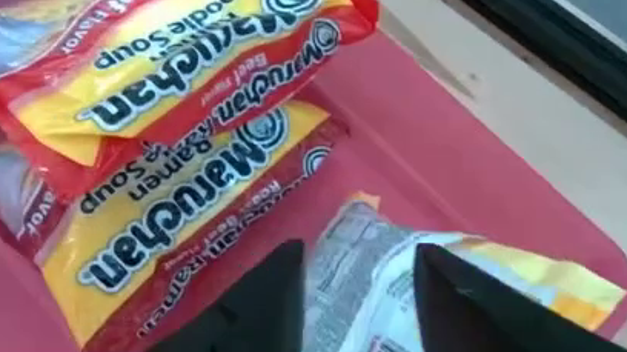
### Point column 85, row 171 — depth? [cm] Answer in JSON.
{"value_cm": 15.0}

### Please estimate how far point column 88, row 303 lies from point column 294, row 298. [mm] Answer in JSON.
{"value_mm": 124}

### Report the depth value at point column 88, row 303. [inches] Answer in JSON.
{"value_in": 7.0}

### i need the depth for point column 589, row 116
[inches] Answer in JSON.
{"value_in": 10.7}

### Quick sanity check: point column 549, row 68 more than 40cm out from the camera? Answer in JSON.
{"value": false}

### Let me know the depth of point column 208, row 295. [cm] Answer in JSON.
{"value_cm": 23.0}

